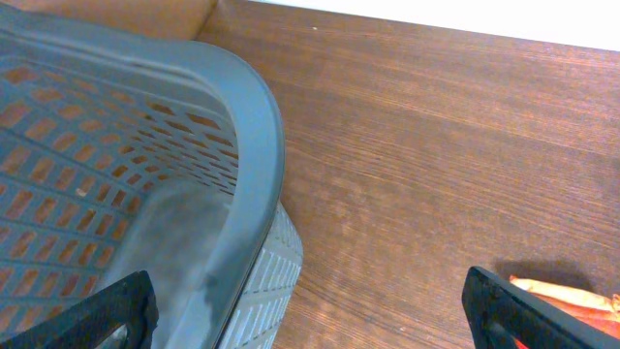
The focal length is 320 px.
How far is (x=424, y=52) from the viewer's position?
457mm

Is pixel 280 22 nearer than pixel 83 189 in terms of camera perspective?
No

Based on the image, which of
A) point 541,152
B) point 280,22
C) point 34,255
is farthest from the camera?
point 280,22

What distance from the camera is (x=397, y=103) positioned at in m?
0.438

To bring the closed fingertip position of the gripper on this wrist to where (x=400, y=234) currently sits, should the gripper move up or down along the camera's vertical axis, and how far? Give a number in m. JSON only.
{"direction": "down", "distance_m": 0.037}

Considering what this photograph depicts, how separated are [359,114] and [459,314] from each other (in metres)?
0.275

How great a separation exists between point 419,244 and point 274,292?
0.191 m

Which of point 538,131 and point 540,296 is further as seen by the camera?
point 538,131

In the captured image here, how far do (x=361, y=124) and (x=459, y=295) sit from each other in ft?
0.794

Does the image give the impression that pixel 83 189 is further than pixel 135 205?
No

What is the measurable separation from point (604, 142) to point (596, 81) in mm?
84

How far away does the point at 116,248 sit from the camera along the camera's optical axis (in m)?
0.387

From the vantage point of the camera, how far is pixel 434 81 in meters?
0.438

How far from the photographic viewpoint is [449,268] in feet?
1.158

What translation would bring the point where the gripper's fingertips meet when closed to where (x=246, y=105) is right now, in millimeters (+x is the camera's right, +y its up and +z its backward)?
(-24, 61, -28)

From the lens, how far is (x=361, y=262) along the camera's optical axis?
375 millimetres

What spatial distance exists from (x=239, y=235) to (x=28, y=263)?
32.7cm

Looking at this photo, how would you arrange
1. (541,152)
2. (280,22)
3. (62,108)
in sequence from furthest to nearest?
(280,22) → (541,152) → (62,108)

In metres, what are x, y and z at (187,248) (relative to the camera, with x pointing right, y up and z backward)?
(-0.154, -0.091, -0.388)

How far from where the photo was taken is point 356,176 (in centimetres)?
41.3

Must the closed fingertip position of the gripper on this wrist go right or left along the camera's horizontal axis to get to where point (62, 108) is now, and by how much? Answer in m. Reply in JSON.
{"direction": "left", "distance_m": 0.215}

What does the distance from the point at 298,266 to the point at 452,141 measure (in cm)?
24.9

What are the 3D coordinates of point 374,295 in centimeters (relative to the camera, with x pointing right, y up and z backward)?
(7.2, -13.7, -36.0)

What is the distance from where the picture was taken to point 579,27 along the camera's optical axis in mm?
394

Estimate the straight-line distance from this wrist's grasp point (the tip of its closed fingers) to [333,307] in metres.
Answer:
0.295

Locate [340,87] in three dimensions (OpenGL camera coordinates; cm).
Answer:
(4.3, 13.0, -46.7)

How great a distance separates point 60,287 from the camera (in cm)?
33.8
